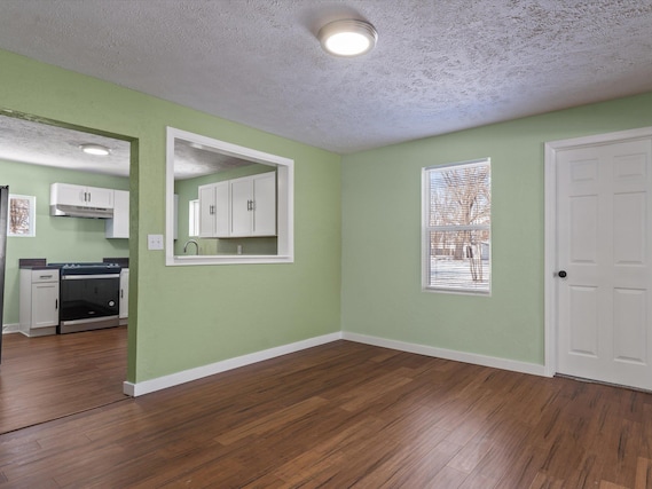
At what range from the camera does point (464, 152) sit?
4098 millimetres

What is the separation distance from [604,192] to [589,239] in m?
0.42

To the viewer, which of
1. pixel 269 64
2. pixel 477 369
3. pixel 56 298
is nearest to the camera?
pixel 269 64

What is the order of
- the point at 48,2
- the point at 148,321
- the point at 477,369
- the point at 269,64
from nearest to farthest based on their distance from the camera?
1. the point at 48,2
2. the point at 269,64
3. the point at 148,321
4. the point at 477,369

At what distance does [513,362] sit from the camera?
375 cm

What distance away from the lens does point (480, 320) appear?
3.98 m

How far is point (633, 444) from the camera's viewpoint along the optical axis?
2313mm

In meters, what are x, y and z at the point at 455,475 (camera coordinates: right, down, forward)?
(0.67, 1.19, 2.01)

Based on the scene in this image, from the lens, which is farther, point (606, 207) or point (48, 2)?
point (606, 207)

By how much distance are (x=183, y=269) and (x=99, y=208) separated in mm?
3627

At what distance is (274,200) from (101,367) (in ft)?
8.25

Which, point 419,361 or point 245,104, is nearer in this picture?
point 245,104

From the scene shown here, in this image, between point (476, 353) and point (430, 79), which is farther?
point (476, 353)

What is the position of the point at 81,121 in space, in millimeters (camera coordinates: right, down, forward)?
(-1765, -887, 2852)

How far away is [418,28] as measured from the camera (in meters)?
2.26

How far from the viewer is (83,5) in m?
2.06

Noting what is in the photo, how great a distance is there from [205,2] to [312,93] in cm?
126

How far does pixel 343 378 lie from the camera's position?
11.7 ft

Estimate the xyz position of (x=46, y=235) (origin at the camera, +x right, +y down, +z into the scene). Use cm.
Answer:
(-417, -14, 588)

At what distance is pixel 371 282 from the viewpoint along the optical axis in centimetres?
489

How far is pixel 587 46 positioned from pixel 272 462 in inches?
123

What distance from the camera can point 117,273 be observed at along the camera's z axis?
6006 mm

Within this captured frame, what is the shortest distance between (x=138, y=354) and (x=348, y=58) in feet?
9.02
